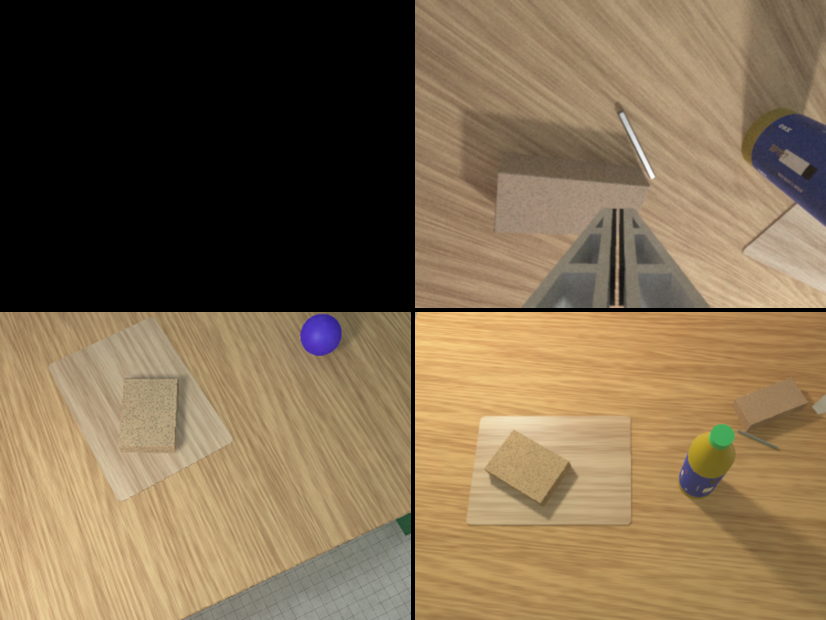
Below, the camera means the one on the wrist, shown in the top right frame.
Q1. Distance between the box at (562,193) and the surface at (672,191) please
(Unit: inches)
A1. 4.6in

Q2. Please determine whether the box at (562,193) is closer to the camera than the surface at (672,191). True or false?
A2. True

Q3. How far do you reckon the surface at (633,89) is from the surface at (519,108) in inches?
A3. 3.3in

Q4. For this image, determine the depth of the surface at (519,108). (Unit: inches)
A4. 7.3in

Q5. Could you estimate how far the surface at (753,252) is from the camera in inches?
A5. 13.7in

Q6. Tell me which of the surface at (765,46) and the surface at (536,12) sits nearer to the lens.
A6. The surface at (536,12)

Q7. Which is more close to camera, the surface at (633,89) or the surface at (746,268)?
A7. The surface at (633,89)

